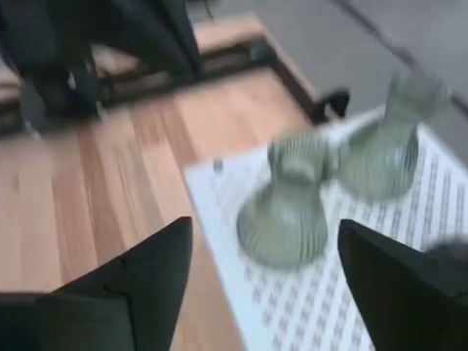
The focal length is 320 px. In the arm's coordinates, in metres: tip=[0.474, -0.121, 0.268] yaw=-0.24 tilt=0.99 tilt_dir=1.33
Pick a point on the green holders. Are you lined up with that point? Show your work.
Green holders: pixel (290, 206)
Going straight down, the gripper lands at: (253, 315)
Error right in the image ≈ 0.025 m
Error up in the image ≈ 0.060 m
Image right, in the arm's axes = (cos(yaw), sin(yaw)) = (cos(-0.24), sin(-0.24)) = (0.971, -0.238)
Image up, in the arm's axes = (-sin(yaw), cos(yaw)) = (0.238, 0.971)
Move = error right × image right + error up × image up = 0.025 × (0.971, -0.238) + 0.060 × (0.238, 0.971) = (0.039, 0.052) m
Goal = tip + move = (0.474, -0.121) + (0.039, 0.052) = (0.513, -0.069) m
Distance to move = √(0.039² + 0.052²) = 0.065 m
Lined up (within 0.02 m)? 0.065 ≥ 0.02, so no
